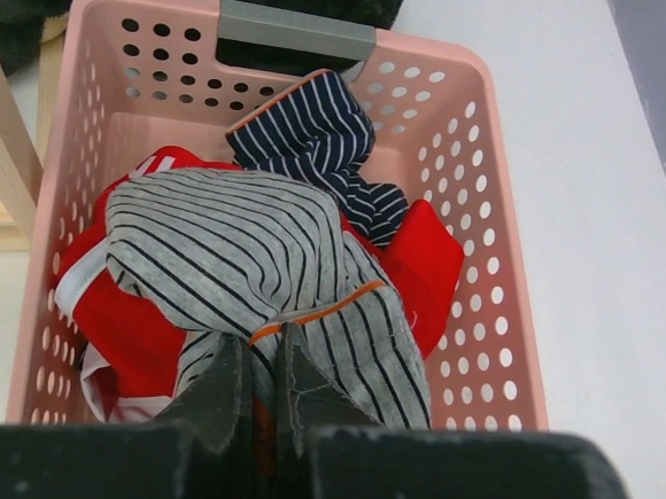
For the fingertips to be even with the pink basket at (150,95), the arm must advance 17.3 cm.
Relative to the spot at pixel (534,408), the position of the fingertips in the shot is higher.
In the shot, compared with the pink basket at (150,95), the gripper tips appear lower.
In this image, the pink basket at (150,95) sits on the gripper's left.
